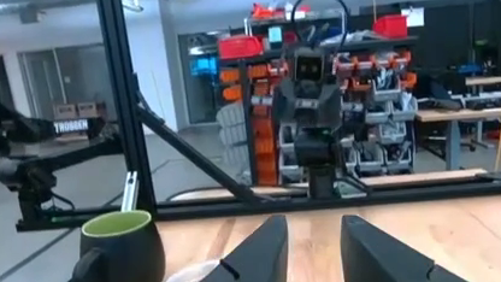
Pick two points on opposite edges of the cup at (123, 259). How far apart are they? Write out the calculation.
Real size ≈ 10.3 cm
Endpoints: (80, 259), (164, 259)
Size in the image = 164 - 80 = 84 px
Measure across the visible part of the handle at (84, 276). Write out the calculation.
Real size ≈ 3.3 cm
Endpoints: (73, 276), (104, 277)
Size in the image = √((104 - 73)² + (277 - 276)²) = 31 px
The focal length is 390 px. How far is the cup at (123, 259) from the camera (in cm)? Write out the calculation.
Depth = focal length · real size / size in the image = 390 · 10.3 / 84 = 47.8 cm
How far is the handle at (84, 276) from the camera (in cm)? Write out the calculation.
Depth = focal length · real size / size in the image = 390 · 3.3 / 31 = 41.5 cm
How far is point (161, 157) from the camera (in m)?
4.417
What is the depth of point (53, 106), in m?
5.169
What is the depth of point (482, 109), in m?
2.299
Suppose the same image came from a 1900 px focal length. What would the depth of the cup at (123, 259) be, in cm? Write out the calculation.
Depth = focal length · real size / size in the image = 1900 · 10.3 / 84 = 233.0 cm
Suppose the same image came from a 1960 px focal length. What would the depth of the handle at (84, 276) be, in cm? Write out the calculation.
Depth = focal length · real size / size in the image = 1960 · 3.3 / 31 = 208.6 cm
